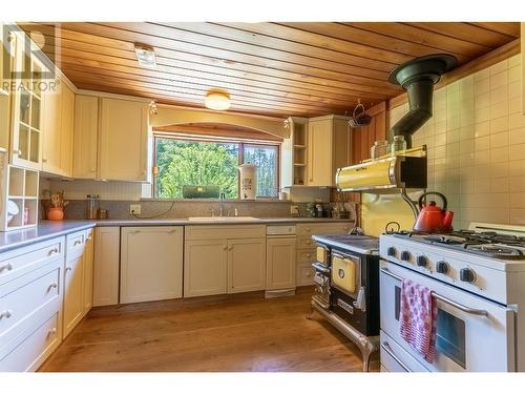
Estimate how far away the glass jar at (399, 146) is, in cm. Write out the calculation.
Endpoints: (398, 135), (398, 153)
Physical span ≈ 14.3 cm
Span in the image = 153 - 135 = 18 px
Focal length ≈ 270 px
Depth = focal length * physical span / span in the image = 270 * 14.3 / 18 = 214.5 cm
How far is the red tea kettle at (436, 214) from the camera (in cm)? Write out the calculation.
Endpoints: (431, 190), (431, 233)
Physical span ≈ 27.3 cm
Span in the image = 233 - 190 = 43 px
Depth = focal length * physical span / span in the image = 270 * 27.3 / 43 = 171.4 cm
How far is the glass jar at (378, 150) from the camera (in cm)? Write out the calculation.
Endpoints: (378, 140), (378, 157)
Physical span ≈ 15.0 cm
Span in the image = 157 - 140 = 17 px
Depth = focal length * physical span / span in the image = 270 * 15.0 / 17 = 238.2 cm
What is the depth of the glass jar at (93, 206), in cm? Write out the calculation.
Endpoints: (92, 194), (93, 219)
Physical span ≈ 26.9 cm
Span in the image = sqrt((93 - 92)^2 + (219 - 194)^2) = 25 px
Depth = focal length * physical span / span in the image = 270 * 26.9 / 25 = 290.5 cm
